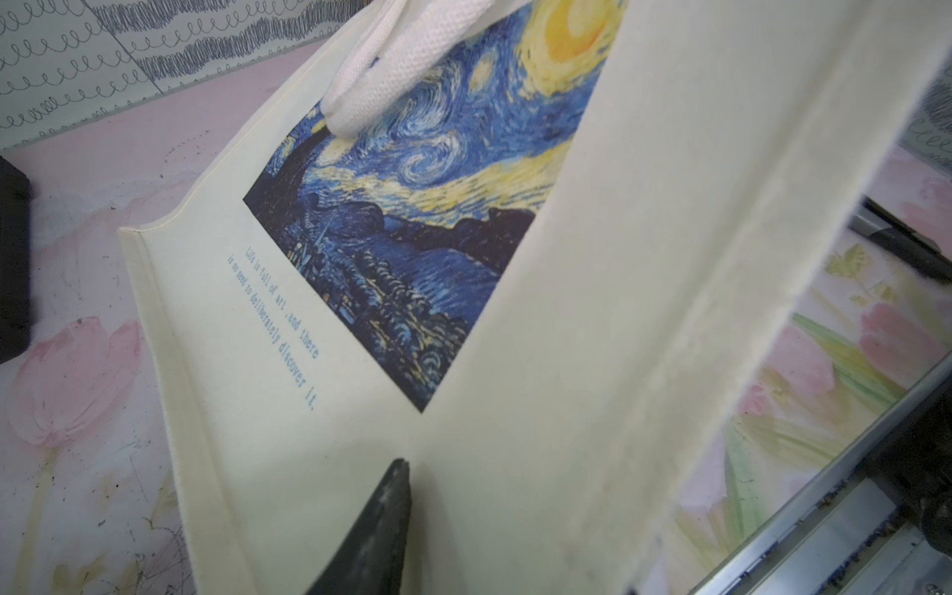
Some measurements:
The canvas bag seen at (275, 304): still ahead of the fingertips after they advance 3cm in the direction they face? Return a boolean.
True
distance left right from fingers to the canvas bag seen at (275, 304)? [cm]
left by 9.0
